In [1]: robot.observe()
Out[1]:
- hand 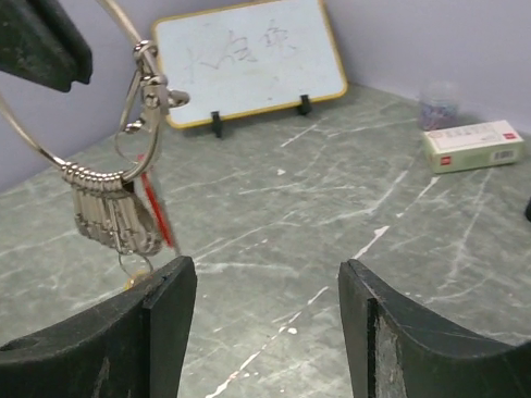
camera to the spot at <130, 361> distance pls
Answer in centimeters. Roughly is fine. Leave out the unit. 9
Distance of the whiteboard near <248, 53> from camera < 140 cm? yes
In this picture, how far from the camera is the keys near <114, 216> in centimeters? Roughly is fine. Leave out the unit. 19
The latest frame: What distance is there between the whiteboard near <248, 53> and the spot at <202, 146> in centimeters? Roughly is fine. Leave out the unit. 18
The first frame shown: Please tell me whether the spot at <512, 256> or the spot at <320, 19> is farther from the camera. spot at <320, 19>
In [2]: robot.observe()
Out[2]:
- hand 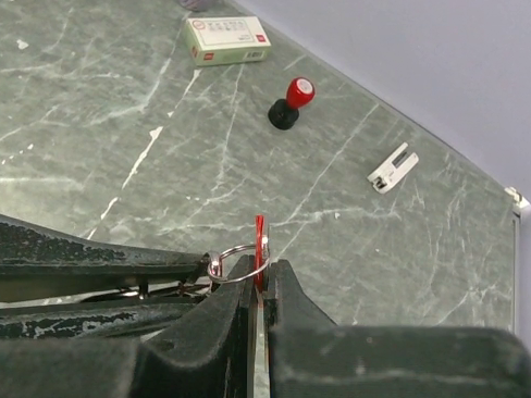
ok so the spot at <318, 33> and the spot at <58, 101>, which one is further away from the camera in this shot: spot at <318, 33>
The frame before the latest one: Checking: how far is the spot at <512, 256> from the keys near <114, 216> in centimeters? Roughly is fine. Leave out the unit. 41
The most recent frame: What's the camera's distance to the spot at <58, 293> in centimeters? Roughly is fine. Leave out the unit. 11
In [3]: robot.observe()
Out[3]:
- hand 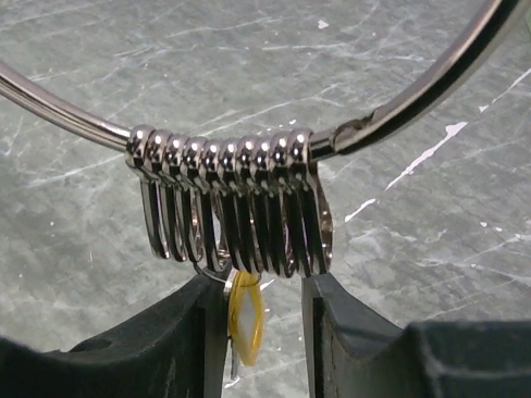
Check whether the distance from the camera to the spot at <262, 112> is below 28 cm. no
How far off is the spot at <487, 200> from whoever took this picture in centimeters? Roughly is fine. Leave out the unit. 31
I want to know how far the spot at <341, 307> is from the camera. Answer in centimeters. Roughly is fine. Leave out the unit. 9
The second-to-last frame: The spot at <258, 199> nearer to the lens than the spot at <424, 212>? yes
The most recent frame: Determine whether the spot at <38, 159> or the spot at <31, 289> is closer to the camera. spot at <31, 289>
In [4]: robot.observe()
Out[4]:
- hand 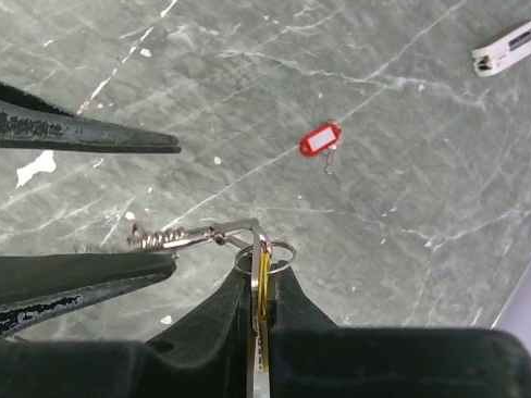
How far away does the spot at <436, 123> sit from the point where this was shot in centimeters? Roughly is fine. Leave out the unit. 52
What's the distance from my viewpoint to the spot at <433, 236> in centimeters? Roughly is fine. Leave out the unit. 54
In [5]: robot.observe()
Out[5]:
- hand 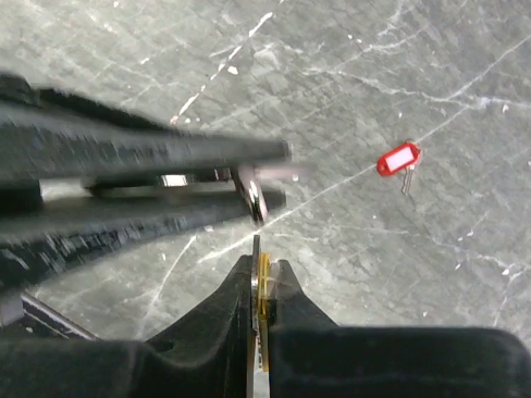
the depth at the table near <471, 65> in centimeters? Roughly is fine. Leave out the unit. 46
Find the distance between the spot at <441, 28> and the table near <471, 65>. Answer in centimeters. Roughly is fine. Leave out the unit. 5
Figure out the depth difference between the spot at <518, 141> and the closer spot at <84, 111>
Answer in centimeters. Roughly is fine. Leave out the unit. 36
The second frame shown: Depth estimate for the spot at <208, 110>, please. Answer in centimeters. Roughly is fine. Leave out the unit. 58
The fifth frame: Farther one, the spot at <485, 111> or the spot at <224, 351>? spot at <485, 111>
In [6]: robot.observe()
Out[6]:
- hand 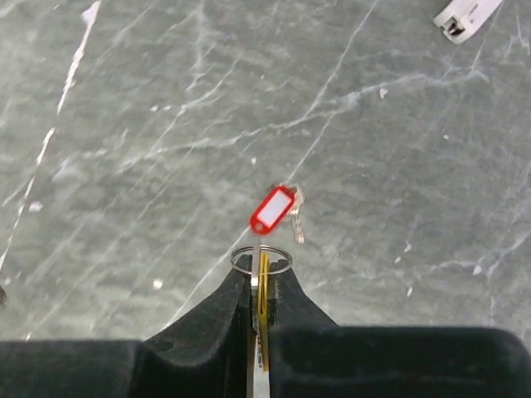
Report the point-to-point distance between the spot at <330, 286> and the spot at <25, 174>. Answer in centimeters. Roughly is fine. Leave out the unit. 27
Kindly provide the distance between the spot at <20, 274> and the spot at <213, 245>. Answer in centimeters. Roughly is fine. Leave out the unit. 15
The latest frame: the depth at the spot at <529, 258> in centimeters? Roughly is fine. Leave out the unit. 42
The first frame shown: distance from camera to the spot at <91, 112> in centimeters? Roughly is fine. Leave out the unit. 75
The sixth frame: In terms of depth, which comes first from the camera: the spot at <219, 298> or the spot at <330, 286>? spot at <219, 298>
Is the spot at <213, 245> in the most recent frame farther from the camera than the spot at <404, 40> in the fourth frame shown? no
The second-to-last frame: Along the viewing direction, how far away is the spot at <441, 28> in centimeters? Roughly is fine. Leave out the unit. 44
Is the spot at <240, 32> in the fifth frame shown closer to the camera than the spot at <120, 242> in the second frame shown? yes
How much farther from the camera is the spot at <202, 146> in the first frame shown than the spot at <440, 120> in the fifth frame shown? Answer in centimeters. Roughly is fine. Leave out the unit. 24
